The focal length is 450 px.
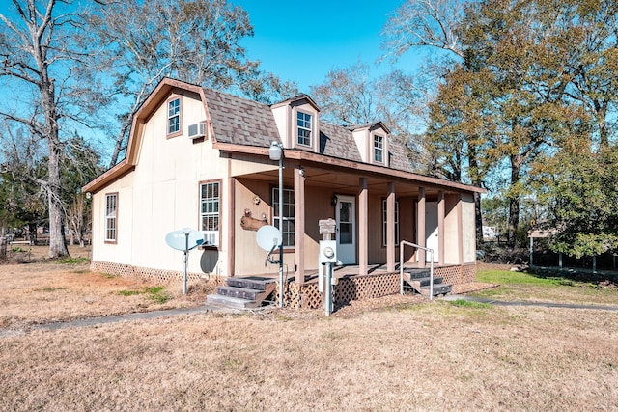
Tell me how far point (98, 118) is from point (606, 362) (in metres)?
23.8

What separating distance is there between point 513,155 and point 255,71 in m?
16.4

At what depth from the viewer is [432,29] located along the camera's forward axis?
23.2 meters

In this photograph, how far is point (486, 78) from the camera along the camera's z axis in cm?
1873

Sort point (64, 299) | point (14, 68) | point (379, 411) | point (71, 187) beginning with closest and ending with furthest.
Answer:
point (379, 411) < point (64, 299) < point (14, 68) < point (71, 187)

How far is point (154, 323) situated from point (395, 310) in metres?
4.39

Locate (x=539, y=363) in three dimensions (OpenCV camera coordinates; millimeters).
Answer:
(2728, 1864, 5316)

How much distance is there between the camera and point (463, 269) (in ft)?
43.4

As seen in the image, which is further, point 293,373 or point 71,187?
point 71,187

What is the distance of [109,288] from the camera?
10820 millimetres

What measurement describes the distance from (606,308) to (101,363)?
9.63 meters

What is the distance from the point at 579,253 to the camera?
40.7 ft

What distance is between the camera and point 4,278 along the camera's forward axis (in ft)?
42.8

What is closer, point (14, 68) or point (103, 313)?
point (103, 313)

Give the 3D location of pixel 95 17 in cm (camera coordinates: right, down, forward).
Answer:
(-1140, -1003, 2392)

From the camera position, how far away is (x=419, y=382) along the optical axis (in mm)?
4578

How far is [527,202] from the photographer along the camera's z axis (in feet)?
54.3

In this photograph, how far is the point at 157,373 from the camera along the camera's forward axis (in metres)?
4.68

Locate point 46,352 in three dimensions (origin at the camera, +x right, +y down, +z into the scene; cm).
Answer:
(-313, 175, 536)

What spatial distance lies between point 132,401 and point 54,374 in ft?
3.95

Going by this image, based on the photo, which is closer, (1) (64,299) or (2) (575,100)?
(1) (64,299)

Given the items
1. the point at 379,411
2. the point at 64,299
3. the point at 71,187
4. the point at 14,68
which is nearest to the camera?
the point at 379,411

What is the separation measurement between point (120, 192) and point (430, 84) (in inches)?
667
